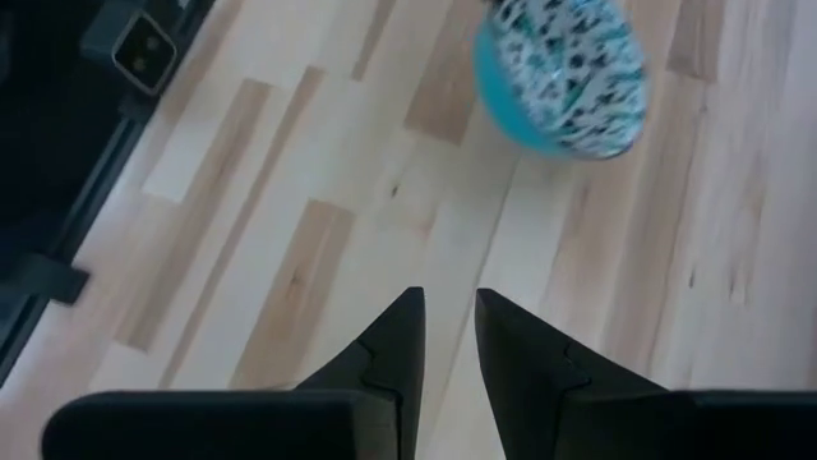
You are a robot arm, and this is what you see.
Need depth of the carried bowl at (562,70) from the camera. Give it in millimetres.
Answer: 238
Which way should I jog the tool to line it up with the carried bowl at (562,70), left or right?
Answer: right
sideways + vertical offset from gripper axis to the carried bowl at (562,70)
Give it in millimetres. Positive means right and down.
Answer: [77, -60]
